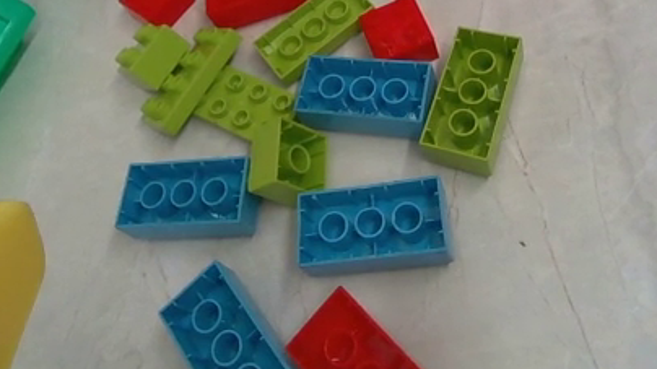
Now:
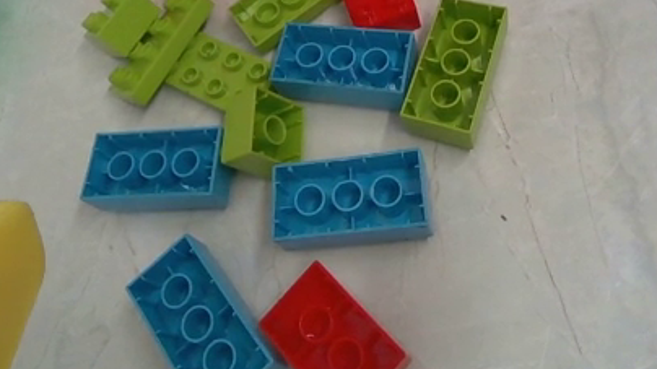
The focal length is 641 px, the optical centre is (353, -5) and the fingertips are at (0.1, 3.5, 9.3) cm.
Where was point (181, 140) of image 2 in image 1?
[209, 170]
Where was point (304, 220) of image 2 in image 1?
[329, 246]
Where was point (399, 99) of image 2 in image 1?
[418, 128]
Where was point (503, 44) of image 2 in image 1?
[518, 73]
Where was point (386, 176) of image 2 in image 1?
[406, 203]
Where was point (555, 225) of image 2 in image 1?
[573, 250]
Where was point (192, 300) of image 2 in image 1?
[221, 325]
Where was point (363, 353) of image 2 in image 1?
out of view
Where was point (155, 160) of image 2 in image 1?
[185, 189]
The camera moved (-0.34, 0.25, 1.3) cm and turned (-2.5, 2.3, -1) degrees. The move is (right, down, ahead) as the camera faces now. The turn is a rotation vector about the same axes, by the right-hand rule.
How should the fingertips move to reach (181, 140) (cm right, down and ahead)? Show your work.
Match in image 1: (209, 170)
Lens distortion: small
Corrected for the turn = (209, 170) rotated by (2.5, -2.3, 1) degrees = (181, 139)
Shift in y = 139 - 140 = -1 px, too small to triangulate
Depth ≈ 29.4 cm
Right of the camera = (x - centre x) · depth / focal length = (181 - 353) · 29.4 / 641 = -7.9 cm
Down from the camera = (y - centre y) · depth / focal length = (140 - (-5)) · 29.4 / 641 = 6.7 cm
From the fingertips = (right, down, depth) - fingertips = (-7.9, 6.7, 29.4) - (0.1, 3.5, 9.3) = (-8.0, 3.2, 20.1) cm
If I closed now, would that point be between the fingertips? no
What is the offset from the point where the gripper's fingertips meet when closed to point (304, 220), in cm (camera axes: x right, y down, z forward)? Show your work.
Match in image 1: (329, 246)
Lens distortion: small
Corrected for the turn = (329, 246) rotated by (2.5, -2.3, 1) degrees = (300, 214)
Shift in y = 214 - 220 = -6 px, too small to triangulate
Depth ≈ 26.1 cm
Right of the camera = (x - centre x) · depth / focal length = (304 - 353) · 26.1 / 641 = -2.0 cm
Down from the camera = (y - centre y) · depth / focal length = (220 - (-5)) · 26.1 / 641 = 9.2 cm
From the fingertips = (right, down, depth) - fingertips = (-2.0, 9.2, 26.1) - (0.1, 3.5, 9.3) = (-2.1, 5.7, 16.8) cm
If I closed now, would that point be between the fingertips? no
